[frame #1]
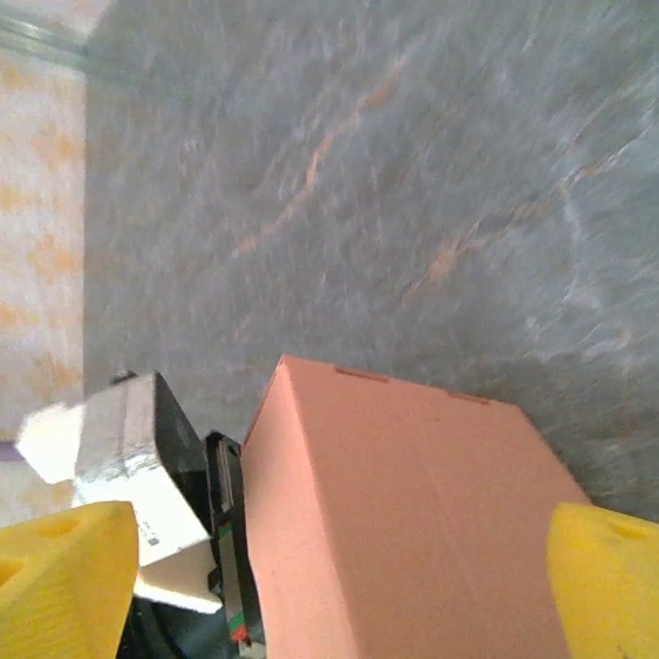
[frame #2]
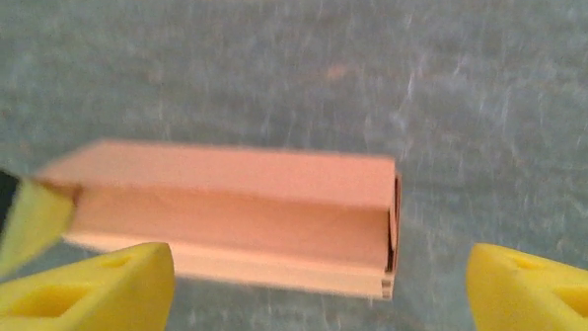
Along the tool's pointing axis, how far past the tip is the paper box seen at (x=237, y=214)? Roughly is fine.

6 centimetres

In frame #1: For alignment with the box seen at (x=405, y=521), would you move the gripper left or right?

right

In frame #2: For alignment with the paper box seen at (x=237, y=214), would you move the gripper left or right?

left

